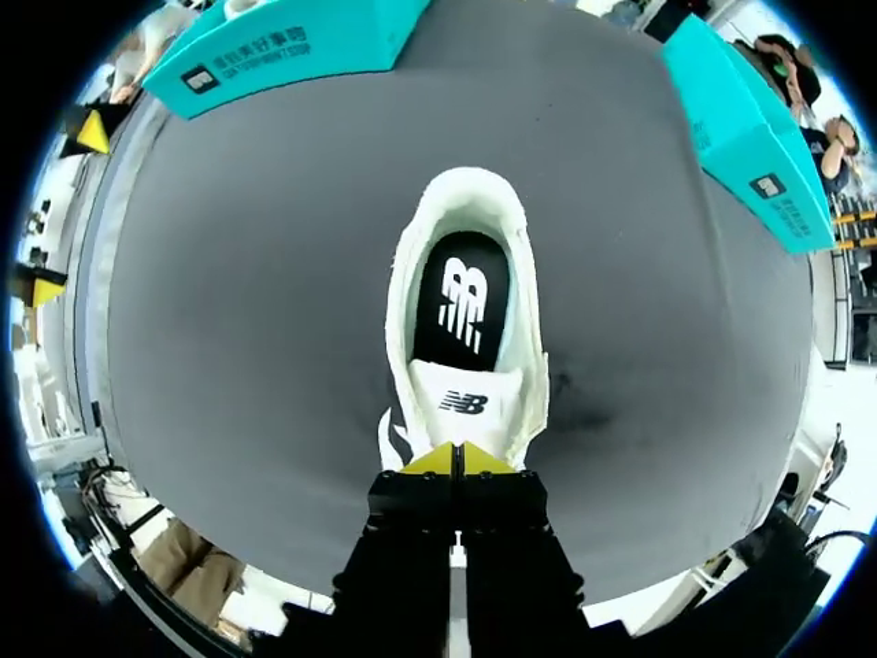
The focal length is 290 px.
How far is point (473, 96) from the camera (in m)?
0.21
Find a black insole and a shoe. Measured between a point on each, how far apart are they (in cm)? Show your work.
Black insole: pixel (463, 287), depth ≈ 18.3 cm
Shoe: pixel (467, 359), depth ≈ 19.1 cm
Difference in the image plane ≈ 4.7 cm
Depth difference = 19.1 − 18.3 = 0.8 cm
Total distance = √(difference in the image plane² + depth difference²) = √(4.7² + 0.8²) = 4.8 cm
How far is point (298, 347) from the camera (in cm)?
22.4
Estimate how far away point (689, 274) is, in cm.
24.1
